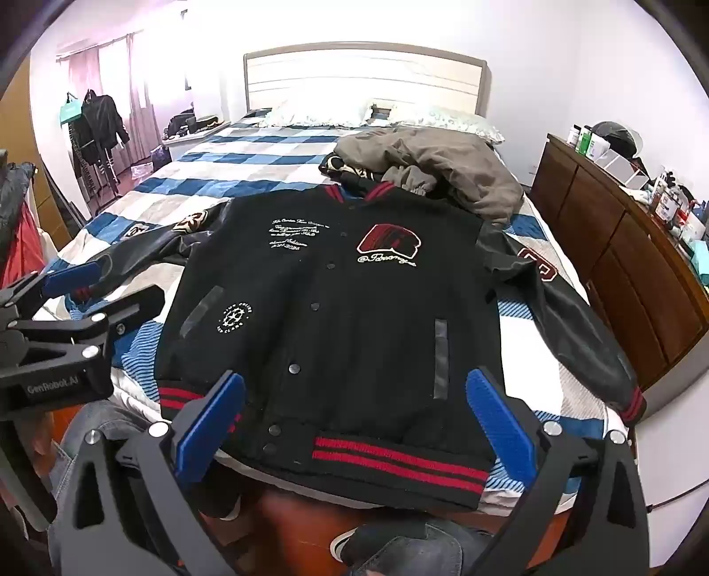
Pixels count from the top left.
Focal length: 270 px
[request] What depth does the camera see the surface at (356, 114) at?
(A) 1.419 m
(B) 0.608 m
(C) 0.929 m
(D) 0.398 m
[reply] A
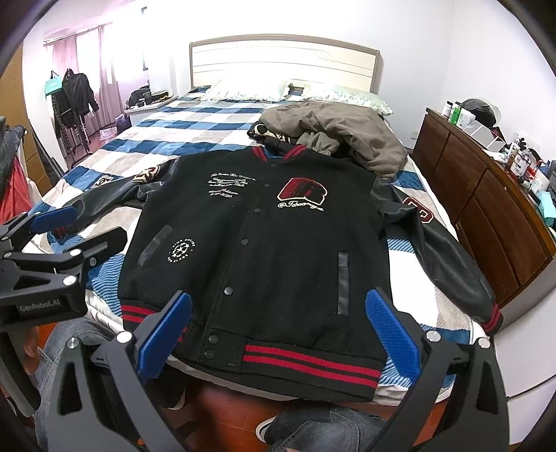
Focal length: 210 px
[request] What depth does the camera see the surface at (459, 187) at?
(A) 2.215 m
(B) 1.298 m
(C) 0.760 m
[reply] C
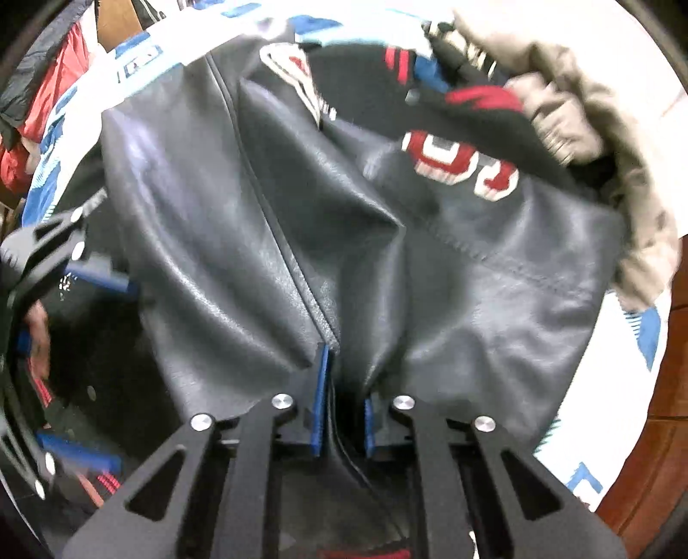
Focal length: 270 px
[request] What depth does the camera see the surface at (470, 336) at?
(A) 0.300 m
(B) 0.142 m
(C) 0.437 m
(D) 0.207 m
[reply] B
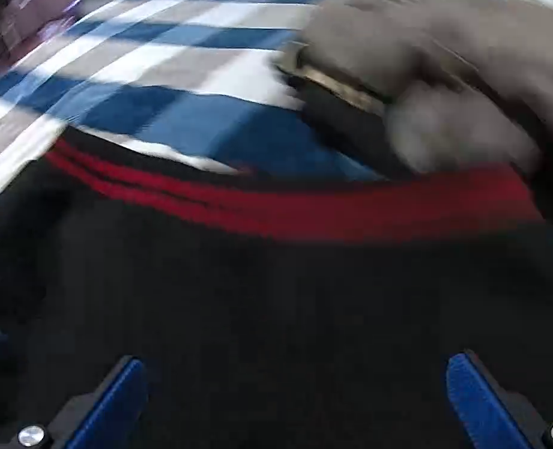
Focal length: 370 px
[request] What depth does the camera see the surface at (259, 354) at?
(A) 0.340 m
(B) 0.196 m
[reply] B
